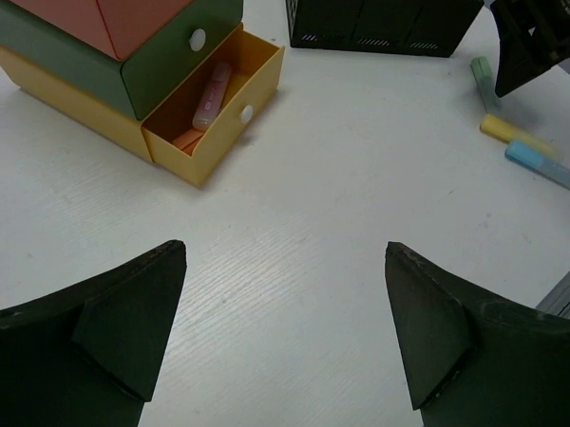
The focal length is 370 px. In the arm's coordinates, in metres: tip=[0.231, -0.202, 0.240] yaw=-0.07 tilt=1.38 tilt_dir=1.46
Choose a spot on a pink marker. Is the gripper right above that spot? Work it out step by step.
Pink marker: at (211, 97)
Spot straight below the gripper: (250, 340)
Gap right in the image ≈ -0.063 m
Gap up in the image ≈ 0.262 m
Image right, in the arm's axes = (cos(yaw), sin(yaw)) = (cos(-0.07), sin(-0.07)) = (0.998, -0.070)
Image up, in the arm's axes = (-sin(yaw), cos(yaw)) = (0.070, 0.998)
Move = gap right × image right + gap up × image up = -0.063 × (0.998, -0.070) + 0.262 × (0.070, 0.998) = (-0.045, 0.266) m
Goal = tip + move = (0.231, -0.202) + (-0.045, 0.266) = (0.186, 0.064) m
Distance to move = √((-0.045)² + 0.266²) = 0.270 m
Lined up (within 0.02 m)? 0.270 ≥ 0.02, so no
